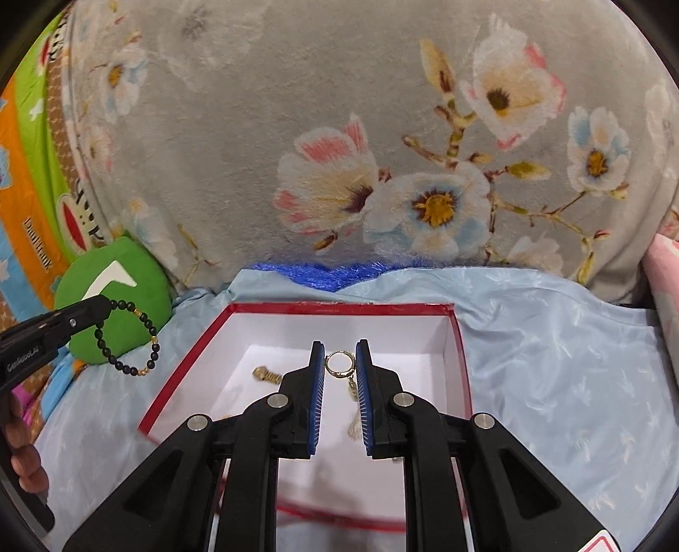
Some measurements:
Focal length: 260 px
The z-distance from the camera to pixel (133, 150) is 33.9 cm.
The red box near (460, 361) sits 24.2 cm from the camera.
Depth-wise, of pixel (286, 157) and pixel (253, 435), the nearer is pixel (253, 435).
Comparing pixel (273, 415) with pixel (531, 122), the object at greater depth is pixel (531, 122).
